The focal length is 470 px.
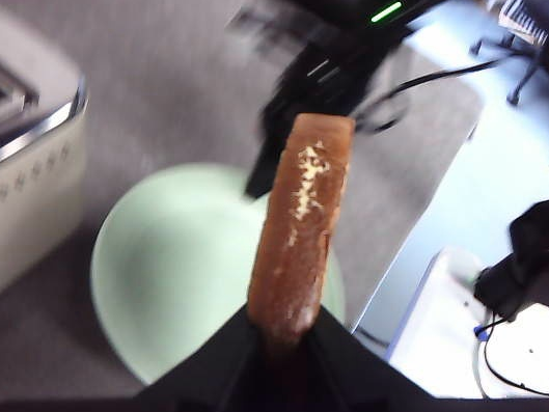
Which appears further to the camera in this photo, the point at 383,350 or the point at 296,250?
the point at 383,350

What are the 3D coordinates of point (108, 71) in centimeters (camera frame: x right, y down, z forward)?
(-21.3, -17.4, 61.4)

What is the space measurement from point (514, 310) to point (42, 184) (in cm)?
49.5

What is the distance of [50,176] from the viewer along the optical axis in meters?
0.353

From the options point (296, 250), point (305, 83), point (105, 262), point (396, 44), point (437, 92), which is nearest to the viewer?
point (296, 250)

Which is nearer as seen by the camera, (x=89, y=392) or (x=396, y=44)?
(x=396, y=44)

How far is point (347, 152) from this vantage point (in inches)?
4.54

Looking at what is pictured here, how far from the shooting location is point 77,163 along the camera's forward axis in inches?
14.88

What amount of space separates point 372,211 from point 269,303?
525mm

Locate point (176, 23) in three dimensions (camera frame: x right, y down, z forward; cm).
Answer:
(-14.6, -27.5, 71.7)

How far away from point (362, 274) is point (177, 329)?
23.0 centimetres

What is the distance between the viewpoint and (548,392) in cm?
52.1

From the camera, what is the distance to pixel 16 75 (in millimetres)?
335

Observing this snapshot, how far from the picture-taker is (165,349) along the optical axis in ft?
1.336

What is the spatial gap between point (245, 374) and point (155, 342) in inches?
13.36

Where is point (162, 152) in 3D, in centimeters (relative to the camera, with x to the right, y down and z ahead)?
(-13.3, -6.4, 56.4)

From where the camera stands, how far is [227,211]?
1.695ft

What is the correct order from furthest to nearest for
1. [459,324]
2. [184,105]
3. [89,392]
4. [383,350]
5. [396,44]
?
[184,105] → [459,324] → [383,350] → [89,392] → [396,44]

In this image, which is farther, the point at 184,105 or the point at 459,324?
the point at 184,105

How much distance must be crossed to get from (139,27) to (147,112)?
0.553 ft

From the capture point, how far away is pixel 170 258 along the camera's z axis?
0.460 metres

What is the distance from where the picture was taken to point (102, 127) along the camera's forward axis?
55.9 cm

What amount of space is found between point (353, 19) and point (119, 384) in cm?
34.1
